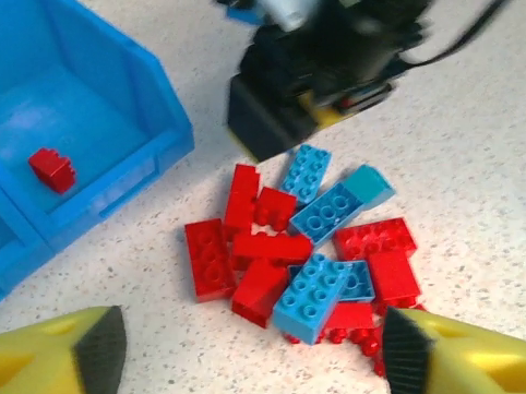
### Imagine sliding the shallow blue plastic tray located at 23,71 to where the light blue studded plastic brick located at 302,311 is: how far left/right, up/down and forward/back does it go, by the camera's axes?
28.5 centimeters to the right, 20.5 centimeters down and 18.6 centimeters back

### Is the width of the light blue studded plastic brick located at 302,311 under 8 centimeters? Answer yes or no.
Yes

